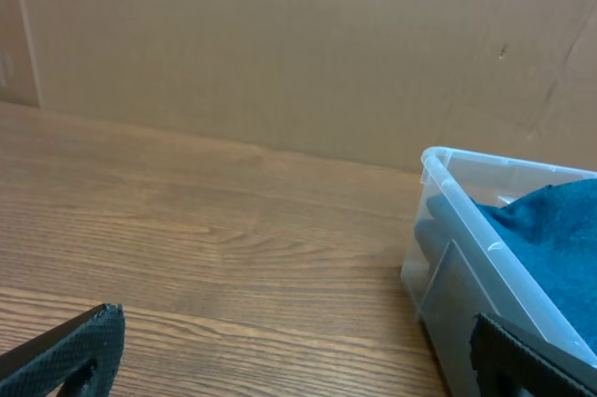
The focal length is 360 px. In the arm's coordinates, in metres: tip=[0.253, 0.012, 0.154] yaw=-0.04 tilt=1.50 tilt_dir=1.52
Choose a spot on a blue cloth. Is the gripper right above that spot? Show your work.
Blue cloth: at (574, 229)
Spot straight below the gripper: below the image
Offset right in the image ≈ 0.237 m
Offset up in the image ≈ 0.174 m
Image right, in the arm's axes = (cos(yaw), sin(yaw)) = (cos(-0.04), sin(-0.04)) = (0.999, -0.040)
Image up, in the arm's axes = (-sin(yaw), cos(yaw)) = (0.040, 0.999)
Move = offset right * image right + offset up * image up = 0.237 * (0.999, -0.040) + 0.174 * (0.040, 0.999) = (0.244, 0.164) m
Target = tip + move = (0.253, 0.012) + (0.244, 0.164) = (0.497, 0.176) m
Length of the move = sqrt(0.244^2 + 0.164^2) = 0.294 m
Lined up (within 0.02 m)? 0.294 >= 0.02, so no
